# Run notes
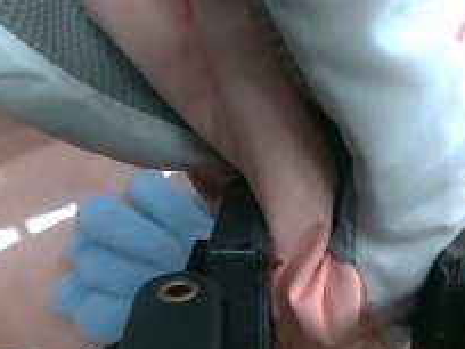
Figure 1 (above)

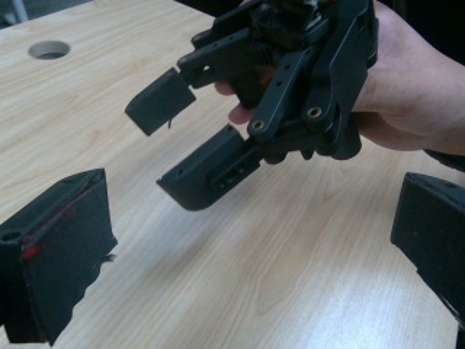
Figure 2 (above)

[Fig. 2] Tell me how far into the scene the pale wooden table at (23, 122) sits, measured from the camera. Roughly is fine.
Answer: Roughly 31 centimeters
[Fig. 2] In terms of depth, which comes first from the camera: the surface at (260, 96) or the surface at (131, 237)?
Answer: The surface at (260, 96)
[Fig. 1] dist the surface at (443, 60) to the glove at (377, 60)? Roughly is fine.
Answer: Roughly 1 centimeter
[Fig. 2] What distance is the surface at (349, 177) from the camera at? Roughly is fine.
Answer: Roughly 33 centimeters
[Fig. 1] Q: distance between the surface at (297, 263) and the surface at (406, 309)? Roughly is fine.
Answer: Roughly 2 centimeters
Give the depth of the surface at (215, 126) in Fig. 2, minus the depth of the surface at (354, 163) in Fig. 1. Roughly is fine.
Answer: 28 centimeters
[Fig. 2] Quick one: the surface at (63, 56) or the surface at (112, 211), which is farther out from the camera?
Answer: The surface at (63, 56)
